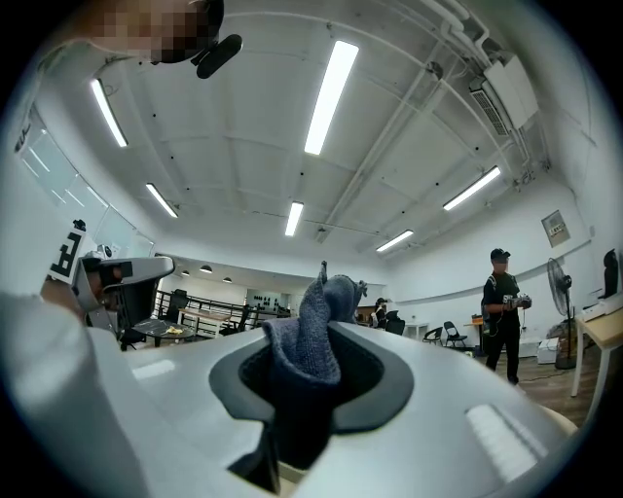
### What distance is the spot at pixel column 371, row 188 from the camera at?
Approx. 104.3 in

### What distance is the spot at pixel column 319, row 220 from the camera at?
Approx. 162.9 in

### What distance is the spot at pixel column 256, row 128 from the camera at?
Approx. 77.5 in

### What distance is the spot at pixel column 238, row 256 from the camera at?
Approx. 157.4 in

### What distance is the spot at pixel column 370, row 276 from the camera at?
Approx. 199.4 in

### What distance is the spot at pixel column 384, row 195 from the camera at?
Approx. 113.7 in

